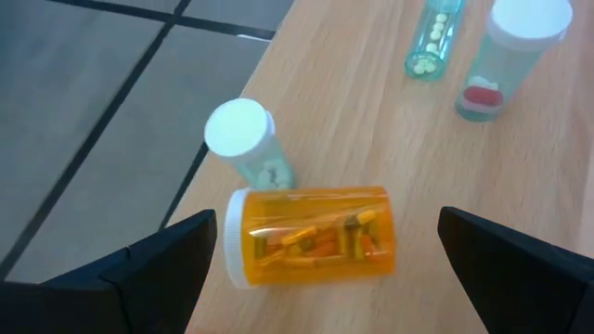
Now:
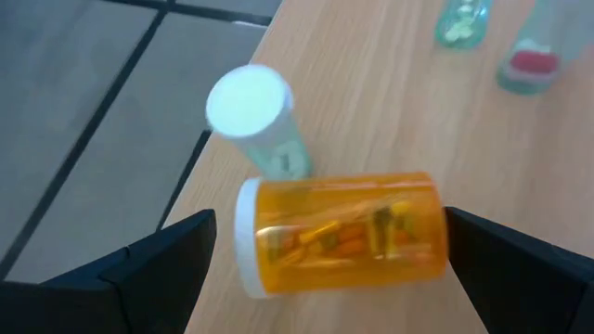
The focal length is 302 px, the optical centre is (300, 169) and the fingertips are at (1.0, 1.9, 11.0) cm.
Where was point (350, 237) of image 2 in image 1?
[324, 241]
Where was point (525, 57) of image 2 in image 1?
[476, 92]
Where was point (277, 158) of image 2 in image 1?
[264, 172]
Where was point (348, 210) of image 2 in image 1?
[323, 217]
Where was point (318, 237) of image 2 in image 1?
[298, 239]
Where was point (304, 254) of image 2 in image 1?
[285, 254]
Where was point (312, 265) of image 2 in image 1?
[291, 263]
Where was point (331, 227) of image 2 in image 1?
[309, 232]
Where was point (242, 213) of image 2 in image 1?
[231, 219]
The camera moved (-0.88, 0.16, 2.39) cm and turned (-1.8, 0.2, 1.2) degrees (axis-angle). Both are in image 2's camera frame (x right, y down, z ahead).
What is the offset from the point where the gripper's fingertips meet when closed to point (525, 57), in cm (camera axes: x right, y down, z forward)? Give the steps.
Same point in image 1: (476, 92)
Lens distortion: small
With the camera's turn undone = (476, 92) rotated by (1.8, -0.2, -1.2) degrees = (474, 78)
Disparity in x = 474 − 525 = -51 px
Pixels from centre = 474 − 300 = 174 px
Depth = (focal length × move right − pixels from centre × move ahead) / disparity = (302 × (-0.88) − 174 × 2.39) / (-51) = (-265.76 − 415.86) / (-51) = -681.62 / (-51) = 13.4 cm
Right of the camera ≈ 10.2 cm
Down from the camera ≈ -5.0 cm
Offset = (right, down, depth) − fingertips = (10.2, -5.0, 13.4) − (1.0, 1.9, 11.0) = (9.2, -6.9, 2.4) cm
Would closing now pinch that exact spot? no
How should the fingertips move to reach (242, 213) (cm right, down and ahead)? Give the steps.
Same point in image 1: (231, 219)
Lens distortion: small
With the camera's turn undone = (231, 219) rotated by (1.8, -0.2, -1.2) degrees = (231, 211)
Disparity in x = 231 − 242 = -11 px
Pixels from centre = 231 − 300 = -69 px
Depth = (focal length × move right − pixels from centre × move ahead) / disparity = (302 × (-0.88) − (-69) × 2.39) / (-11) = (-265.76 − (-164.91)) / (-11) = -100.85 / (-11) = 9.2 cm
Right of the camera = (x − centre x) × depth / focal length = (242 − 300) × 9.2 / 302 = -1.8 cm
Down from the camera = (y − centre y) × depth / focal length = (213 − 169) × 9.2 / 302 = 1.3 cm
Offset = (right, down, depth) − fingertips = (-1.8, 1.3, 9.2) − (1.0, 1.9, 11.0) = (-2.8, -0.6, -1.8) cm
Would closing now pinch that exact spot? maybe
